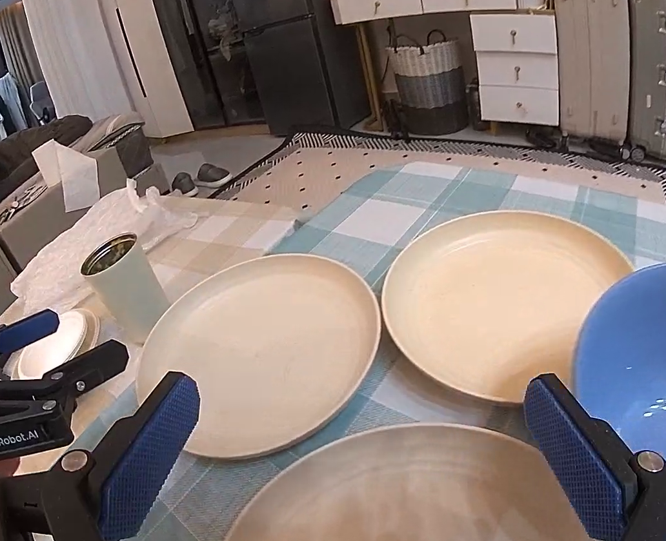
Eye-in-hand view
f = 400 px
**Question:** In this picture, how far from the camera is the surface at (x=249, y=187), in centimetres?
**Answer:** 187.7 centimetres.

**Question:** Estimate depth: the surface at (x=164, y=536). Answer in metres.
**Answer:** 0.209 metres.

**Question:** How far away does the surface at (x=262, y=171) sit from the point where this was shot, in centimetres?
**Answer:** 199.0 centimetres.

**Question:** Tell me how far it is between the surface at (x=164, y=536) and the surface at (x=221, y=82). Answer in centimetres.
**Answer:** 295.0 centimetres.

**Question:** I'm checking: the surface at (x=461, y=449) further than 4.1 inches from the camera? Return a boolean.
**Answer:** True

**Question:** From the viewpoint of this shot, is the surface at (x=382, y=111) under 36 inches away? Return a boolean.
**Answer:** False

